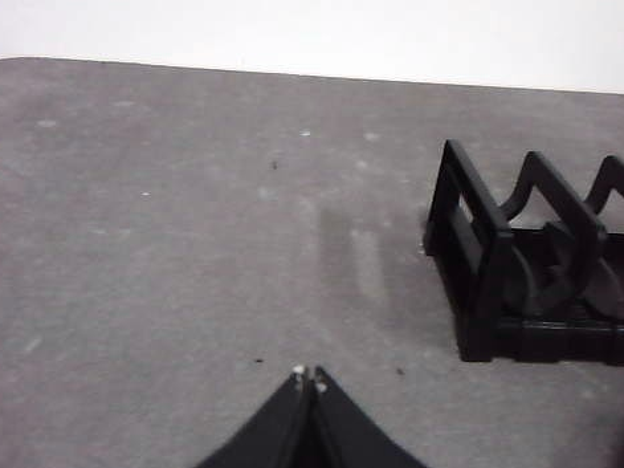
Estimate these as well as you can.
**Okay, the surface at (294, 53) versus the surface at (546, 292): which one's closer to the camera? Tell me briefly.**
Looks like the surface at (546, 292).

**What's the distance between the surface at (125, 399) and the surface at (294, 53)? Tell me briefly.**
57.0 centimetres or so.

**Determine the additional camera distance of the surface at (241, 183) over the surface at (125, 399). Tell me briefly.**
The surface at (241, 183) sits 20.6 centimetres further back.

**How far off is the surface at (379, 333) from whoever took this picture? Tell me briefly.**
Around 33.8 centimetres.

**How far away does the surface at (509, 428) sit from the point where this was shot? Tell me briefly.**
About 28.3 centimetres.

